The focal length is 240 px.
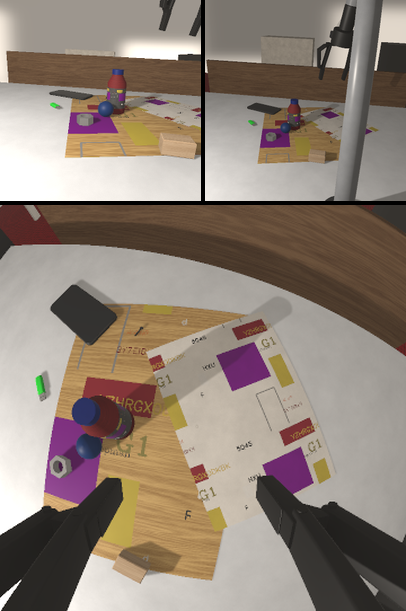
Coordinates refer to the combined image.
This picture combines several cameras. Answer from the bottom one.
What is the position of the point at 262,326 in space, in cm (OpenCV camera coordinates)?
(10.0, -13.6, 37.2)

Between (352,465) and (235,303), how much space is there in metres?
0.339

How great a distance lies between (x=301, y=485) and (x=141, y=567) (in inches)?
10.54

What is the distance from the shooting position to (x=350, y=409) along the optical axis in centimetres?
34.9

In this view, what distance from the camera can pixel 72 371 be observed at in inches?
14.11

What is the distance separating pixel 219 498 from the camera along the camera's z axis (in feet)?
1.067

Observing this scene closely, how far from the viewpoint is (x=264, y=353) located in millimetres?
364

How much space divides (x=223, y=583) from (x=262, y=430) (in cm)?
25.1

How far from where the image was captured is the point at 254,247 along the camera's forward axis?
1.614 feet

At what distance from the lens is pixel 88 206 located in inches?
17.93

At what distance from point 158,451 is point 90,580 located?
0.869 ft

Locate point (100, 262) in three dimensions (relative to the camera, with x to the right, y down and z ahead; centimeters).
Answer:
(-21.1, -31.1, 40.2)

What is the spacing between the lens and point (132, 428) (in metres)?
0.336

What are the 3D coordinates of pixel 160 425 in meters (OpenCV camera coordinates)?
(-0.062, 0.026, 0.344)

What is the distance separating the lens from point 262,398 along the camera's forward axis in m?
0.351

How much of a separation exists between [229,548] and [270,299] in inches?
16.47

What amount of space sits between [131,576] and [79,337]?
400mm

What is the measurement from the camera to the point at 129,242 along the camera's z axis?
601mm
